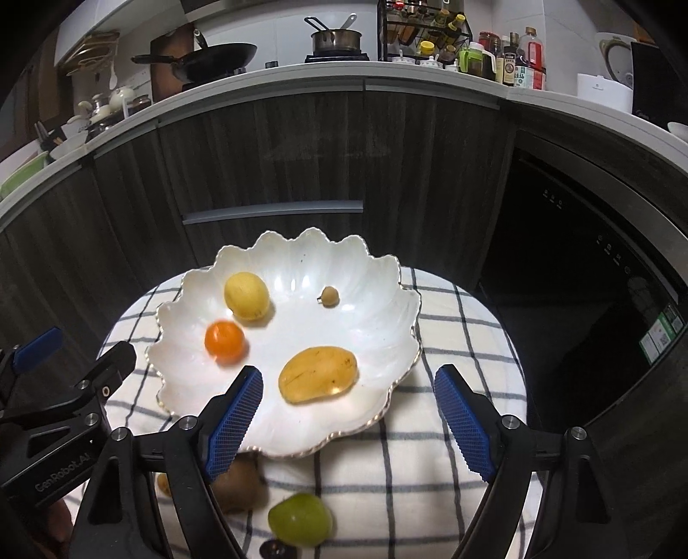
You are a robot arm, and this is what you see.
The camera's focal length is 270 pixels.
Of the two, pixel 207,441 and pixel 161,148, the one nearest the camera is pixel 207,441.
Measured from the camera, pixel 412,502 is 0.171 m away.
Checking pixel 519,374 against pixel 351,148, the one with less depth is pixel 519,374.
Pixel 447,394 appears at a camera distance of 0.099 m.
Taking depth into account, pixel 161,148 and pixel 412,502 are 0.942 m apart.
